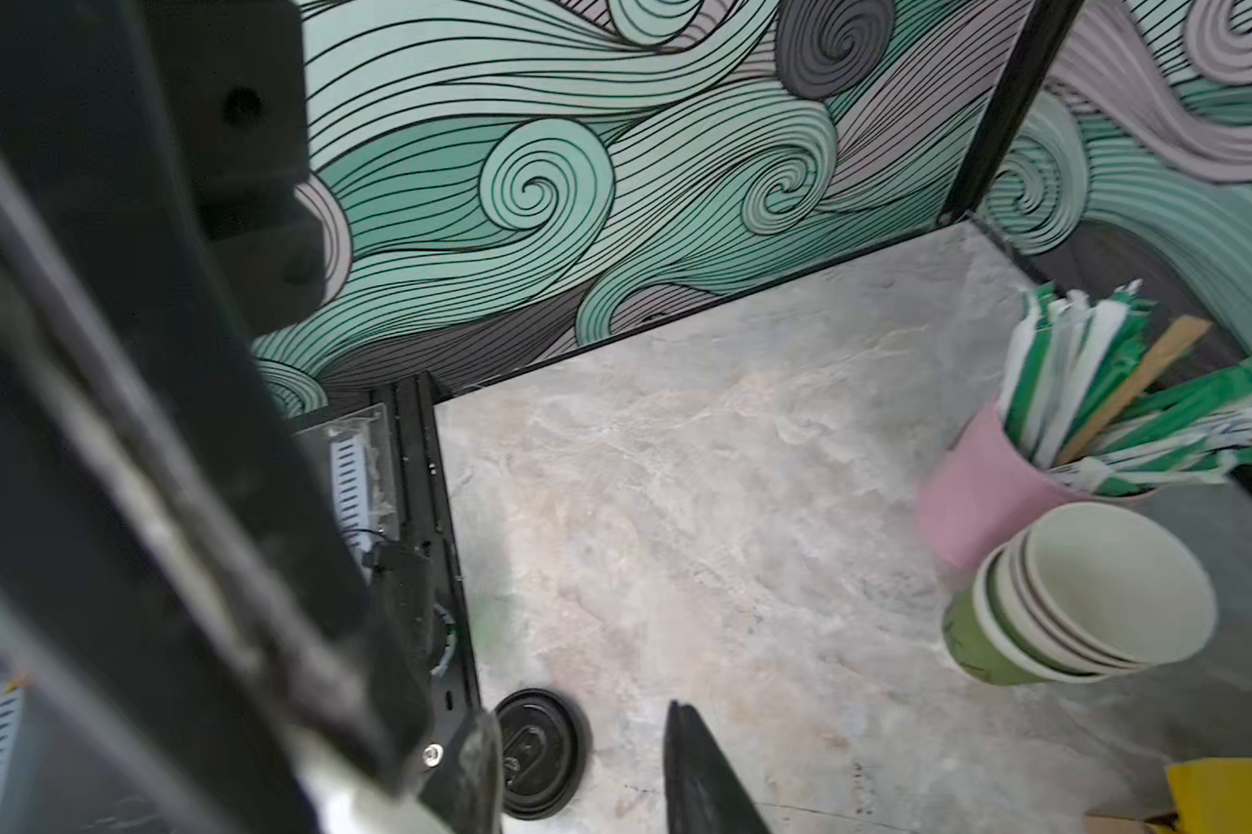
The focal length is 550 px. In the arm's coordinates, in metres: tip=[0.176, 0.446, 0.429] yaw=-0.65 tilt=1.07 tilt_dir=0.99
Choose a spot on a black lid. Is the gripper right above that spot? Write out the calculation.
Black lid: pixel (542, 728)
Spot straight below the gripper: (637, 808)
Error right in the image ≈ -0.076 m
Error up in the image ≈ 0.053 m
Image right, in the arm's axes = (cos(yaw), sin(yaw)) = (cos(-0.65), sin(-0.65)) = (0.796, -0.605)
Image up, in the arm's axes = (-sin(yaw), cos(yaw)) = (0.605, 0.796)
Move = error right · image right + error up · image up = -0.076 · (0.796, -0.605) + 0.053 · (0.605, 0.796) = (-0.028, 0.088) m
New position = tip + move = (0.176, 0.446) + (-0.028, 0.088) = (0.148, 0.534) m
Length of the move = √((-0.028)² + 0.088²) = 0.092 m
Lined up (within 0.02 m)? 0.092 ≥ 0.02, so no
